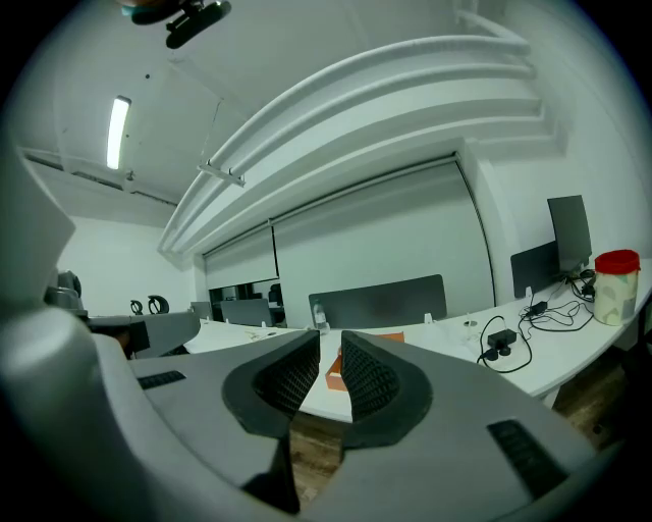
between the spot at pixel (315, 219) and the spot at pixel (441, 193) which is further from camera the spot at pixel (315, 219)
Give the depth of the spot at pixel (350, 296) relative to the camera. 88.5 cm
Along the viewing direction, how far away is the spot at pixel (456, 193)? 84.1 cm
